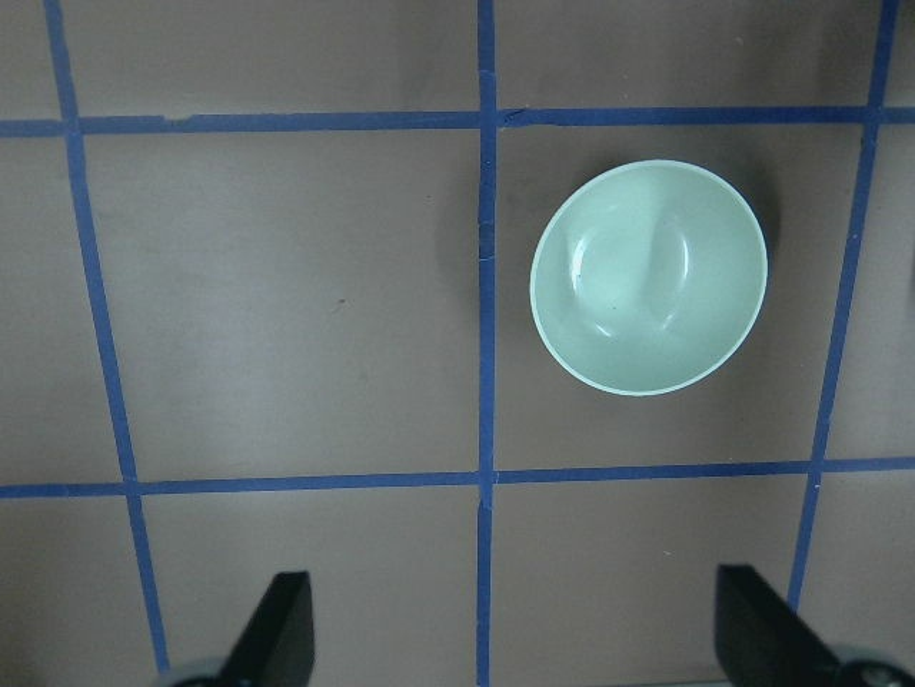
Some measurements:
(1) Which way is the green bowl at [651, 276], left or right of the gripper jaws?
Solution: Looks like right.
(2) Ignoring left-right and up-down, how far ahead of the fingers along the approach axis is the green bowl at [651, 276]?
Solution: The green bowl at [651, 276]: 27.6 cm.
